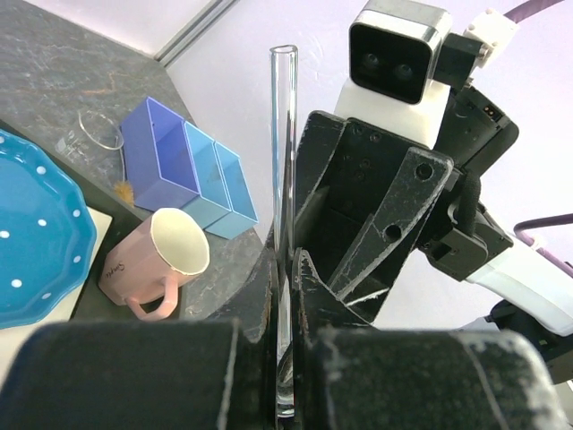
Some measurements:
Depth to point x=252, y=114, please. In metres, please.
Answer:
0.815m
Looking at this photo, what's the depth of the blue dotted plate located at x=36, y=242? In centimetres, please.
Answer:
30.6cm
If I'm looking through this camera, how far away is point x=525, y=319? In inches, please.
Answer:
15.4in
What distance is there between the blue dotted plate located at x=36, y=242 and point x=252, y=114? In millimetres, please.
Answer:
587mm
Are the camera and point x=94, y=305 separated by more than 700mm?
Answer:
No
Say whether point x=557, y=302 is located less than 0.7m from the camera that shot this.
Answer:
Yes
